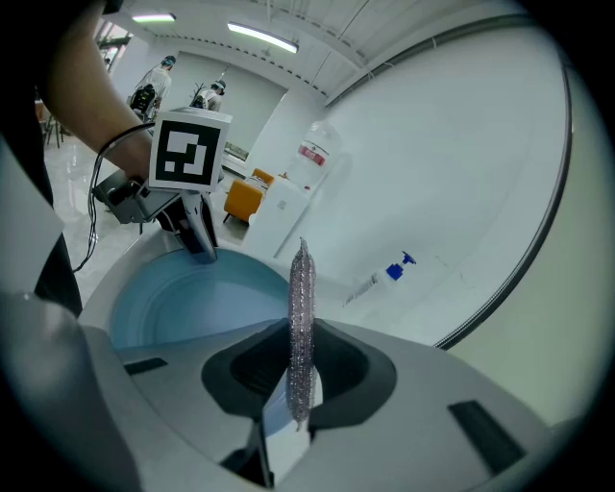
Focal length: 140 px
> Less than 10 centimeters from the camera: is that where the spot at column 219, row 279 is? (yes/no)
No.
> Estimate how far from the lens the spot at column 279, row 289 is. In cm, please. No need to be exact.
Roughly 25 centimeters.
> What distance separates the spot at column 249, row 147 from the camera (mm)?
Roughly 3015 millimeters.
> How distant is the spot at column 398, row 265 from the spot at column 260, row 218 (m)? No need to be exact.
Roughly 0.94 meters.
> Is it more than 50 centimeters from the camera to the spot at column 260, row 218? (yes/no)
Yes.
